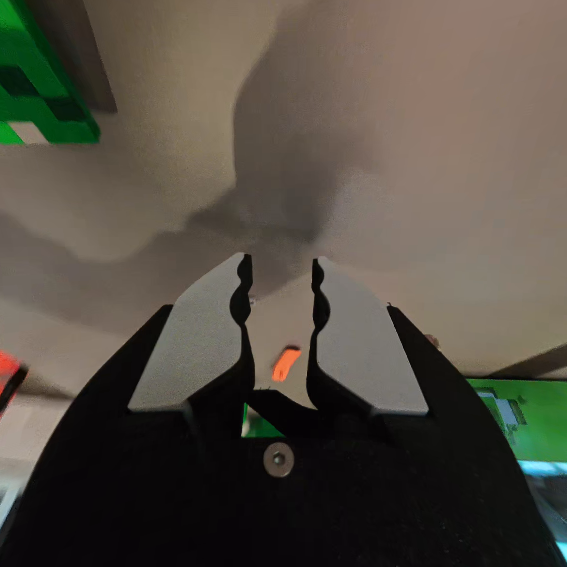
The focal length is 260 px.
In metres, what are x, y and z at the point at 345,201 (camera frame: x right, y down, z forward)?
(0.030, -0.040, 0.125)

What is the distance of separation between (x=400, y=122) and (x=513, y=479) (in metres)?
0.11

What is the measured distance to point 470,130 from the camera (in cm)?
9.7

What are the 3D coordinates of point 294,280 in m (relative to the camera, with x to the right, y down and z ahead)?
(0.008, -0.003, 0.177)

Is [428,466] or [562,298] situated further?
[562,298]

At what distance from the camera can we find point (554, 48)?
77 millimetres

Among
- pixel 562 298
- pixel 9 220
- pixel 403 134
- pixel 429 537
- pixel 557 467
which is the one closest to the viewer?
pixel 429 537

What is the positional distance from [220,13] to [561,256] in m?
0.20

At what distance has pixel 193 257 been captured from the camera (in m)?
0.17

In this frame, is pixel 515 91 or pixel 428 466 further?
pixel 515 91

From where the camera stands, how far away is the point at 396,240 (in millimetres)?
144

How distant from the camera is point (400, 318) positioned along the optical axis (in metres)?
0.09

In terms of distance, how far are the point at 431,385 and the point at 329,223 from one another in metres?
0.09

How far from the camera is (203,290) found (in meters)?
0.10

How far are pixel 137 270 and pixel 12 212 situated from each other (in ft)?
0.22

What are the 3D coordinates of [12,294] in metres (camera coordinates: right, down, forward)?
(-0.220, 0.008, 0.212)

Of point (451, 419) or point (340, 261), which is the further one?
point (340, 261)

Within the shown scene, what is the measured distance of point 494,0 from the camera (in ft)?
0.23

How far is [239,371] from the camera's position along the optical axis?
0.07 meters

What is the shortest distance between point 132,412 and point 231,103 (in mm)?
102

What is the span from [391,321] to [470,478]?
1.73 inches

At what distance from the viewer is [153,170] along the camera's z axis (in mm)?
118

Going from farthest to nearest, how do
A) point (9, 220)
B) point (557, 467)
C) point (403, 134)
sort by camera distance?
point (557, 467) → point (9, 220) → point (403, 134)
